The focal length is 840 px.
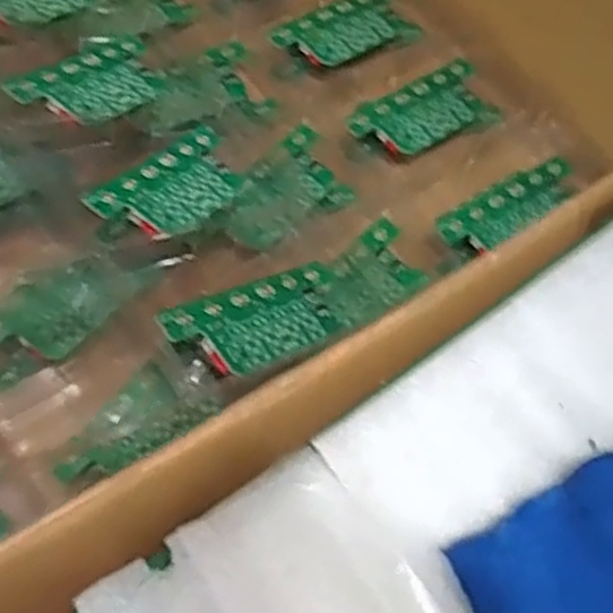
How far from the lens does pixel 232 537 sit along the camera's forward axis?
10.32 inches

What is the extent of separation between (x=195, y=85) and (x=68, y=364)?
24.6 cm

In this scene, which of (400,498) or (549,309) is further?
(549,309)

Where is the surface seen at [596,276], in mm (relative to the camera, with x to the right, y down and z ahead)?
(109, -11, 314)

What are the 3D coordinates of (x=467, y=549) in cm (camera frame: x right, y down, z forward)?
(5.1, 7.7, 26.7)

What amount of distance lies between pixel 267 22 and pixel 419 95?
14.6cm

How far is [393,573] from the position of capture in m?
0.261

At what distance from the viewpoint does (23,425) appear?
1.734ft

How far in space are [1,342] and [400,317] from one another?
0.292m

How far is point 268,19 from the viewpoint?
2.318ft

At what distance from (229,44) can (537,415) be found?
1.573ft

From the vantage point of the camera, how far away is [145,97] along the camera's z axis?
1.918ft

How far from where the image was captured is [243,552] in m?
0.260

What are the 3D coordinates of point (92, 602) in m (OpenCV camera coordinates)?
(-0.064, 0.088, 0.252)

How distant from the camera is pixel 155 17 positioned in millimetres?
669

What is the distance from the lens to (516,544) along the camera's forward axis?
0.268 meters

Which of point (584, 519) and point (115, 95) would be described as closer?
point (584, 519)

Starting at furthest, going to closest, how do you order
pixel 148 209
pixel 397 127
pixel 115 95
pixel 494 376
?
pixel 397 127
pixel 115 95
pixel 148 209
pixel 494 376

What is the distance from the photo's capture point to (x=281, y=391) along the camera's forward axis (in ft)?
1.064

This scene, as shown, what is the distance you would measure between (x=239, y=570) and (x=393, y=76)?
522 millimetres

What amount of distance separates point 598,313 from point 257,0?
0.501 m

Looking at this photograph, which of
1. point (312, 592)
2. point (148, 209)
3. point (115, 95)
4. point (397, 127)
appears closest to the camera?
point (312, 592)
